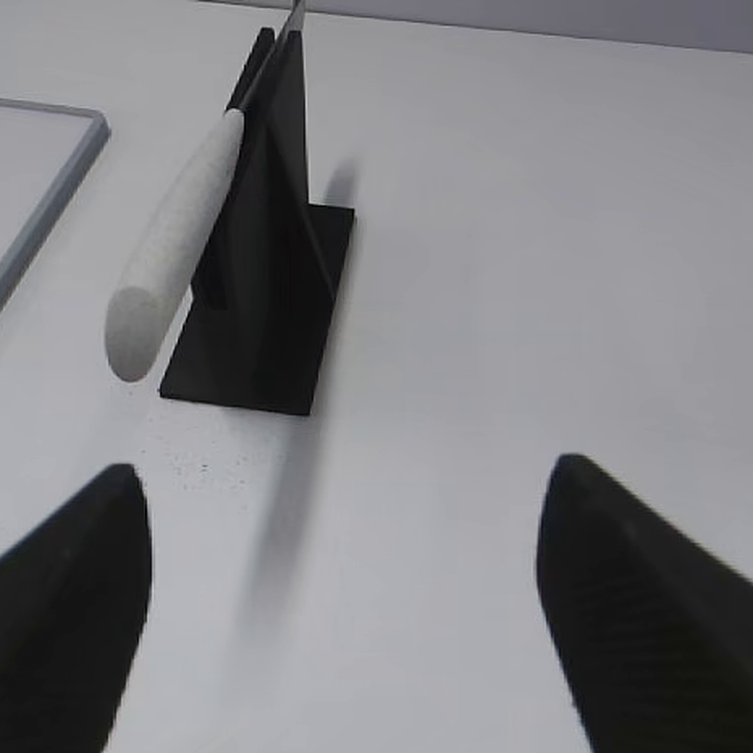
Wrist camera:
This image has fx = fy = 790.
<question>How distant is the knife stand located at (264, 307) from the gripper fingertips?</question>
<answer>0.290 meters</answer>
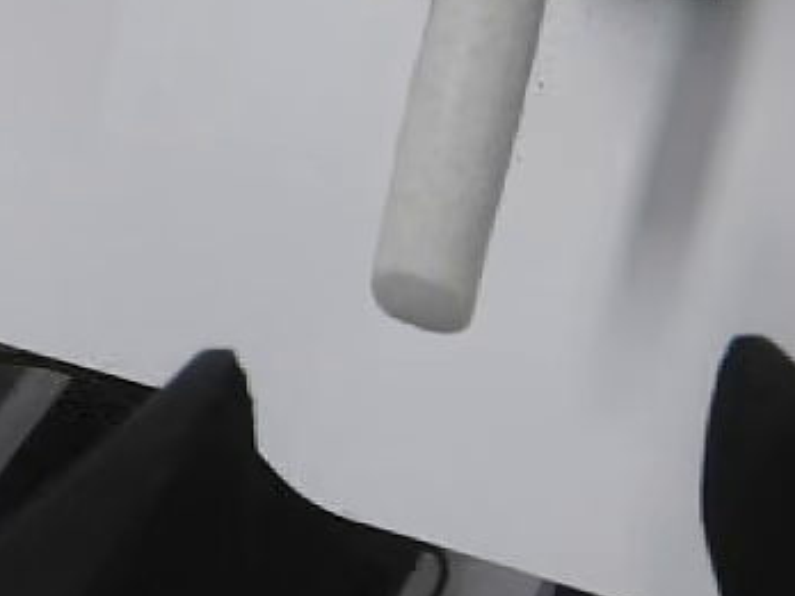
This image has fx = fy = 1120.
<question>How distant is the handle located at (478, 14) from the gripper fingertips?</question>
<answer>0.080 meters</answer>
